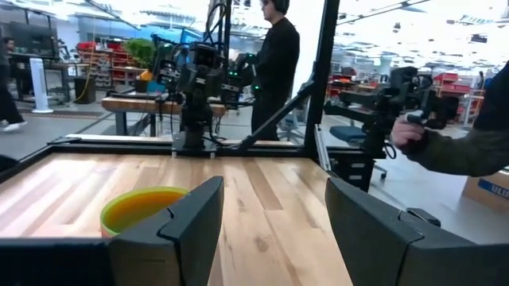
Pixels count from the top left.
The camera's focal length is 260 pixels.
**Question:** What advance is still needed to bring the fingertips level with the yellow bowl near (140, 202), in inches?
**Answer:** 7.2 inches.

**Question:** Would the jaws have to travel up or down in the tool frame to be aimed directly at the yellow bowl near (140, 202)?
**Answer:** Down.

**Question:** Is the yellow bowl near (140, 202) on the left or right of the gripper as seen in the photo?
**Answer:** Left.

